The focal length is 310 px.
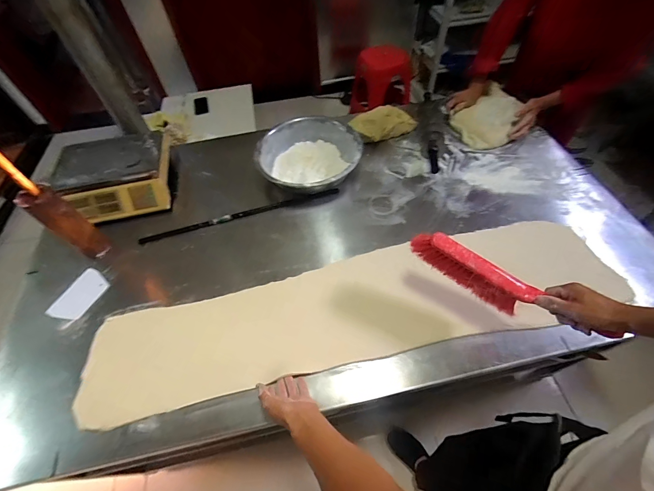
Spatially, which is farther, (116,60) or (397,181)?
(116,60)

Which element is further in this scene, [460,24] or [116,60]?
[460,24]

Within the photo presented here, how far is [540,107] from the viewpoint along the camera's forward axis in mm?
1097

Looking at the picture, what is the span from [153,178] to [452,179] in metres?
1.00

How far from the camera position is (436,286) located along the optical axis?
0.85 m

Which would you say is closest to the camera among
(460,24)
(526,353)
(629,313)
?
(629,313)

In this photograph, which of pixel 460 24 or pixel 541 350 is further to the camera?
pixel 460 24

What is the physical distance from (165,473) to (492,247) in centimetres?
159.1

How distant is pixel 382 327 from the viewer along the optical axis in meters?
0.83

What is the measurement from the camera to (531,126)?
1138 mm

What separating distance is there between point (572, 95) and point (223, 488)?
82.06 inches

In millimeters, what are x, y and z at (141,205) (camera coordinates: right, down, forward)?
(-622, -133, 1043)

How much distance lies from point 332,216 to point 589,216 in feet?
2.61

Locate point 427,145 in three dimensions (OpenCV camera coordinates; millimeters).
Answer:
(352, -350, 1090)

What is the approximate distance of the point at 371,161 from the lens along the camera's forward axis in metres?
1.17

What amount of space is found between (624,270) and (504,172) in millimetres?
447

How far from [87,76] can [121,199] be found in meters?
0.47

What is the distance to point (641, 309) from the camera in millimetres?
501

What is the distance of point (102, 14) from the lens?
148.9 cm

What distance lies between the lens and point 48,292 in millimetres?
969

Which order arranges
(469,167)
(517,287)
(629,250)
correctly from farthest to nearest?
(469,167) → (629,250) → (517,287)

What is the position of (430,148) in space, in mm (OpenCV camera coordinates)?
(364, -340, 1088)

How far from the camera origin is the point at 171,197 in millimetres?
1075
